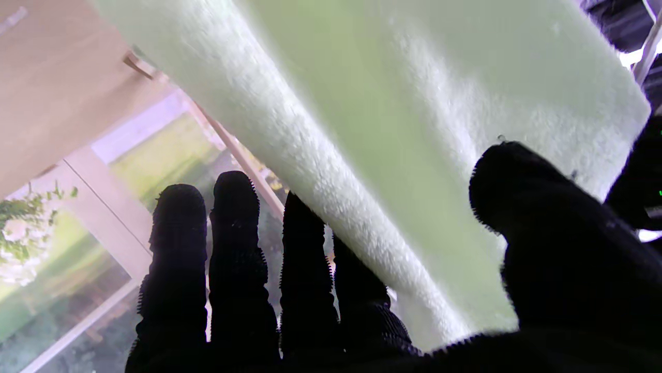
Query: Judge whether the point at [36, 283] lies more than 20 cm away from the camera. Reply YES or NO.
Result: YES
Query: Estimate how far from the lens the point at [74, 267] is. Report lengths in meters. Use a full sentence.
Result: Seen from the camera, the point at [74, 267] lies at a depth of 0.437 m.
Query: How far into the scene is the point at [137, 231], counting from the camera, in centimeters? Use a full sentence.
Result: From where the picture was taken, the point at [137, 231] is about 46.5 cm away.
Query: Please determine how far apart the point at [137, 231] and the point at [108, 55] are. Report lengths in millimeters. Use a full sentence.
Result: The point at [137, 231] and the point at [108, 55] sit about 273 mm from each other.
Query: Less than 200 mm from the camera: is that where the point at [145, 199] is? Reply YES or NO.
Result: NO
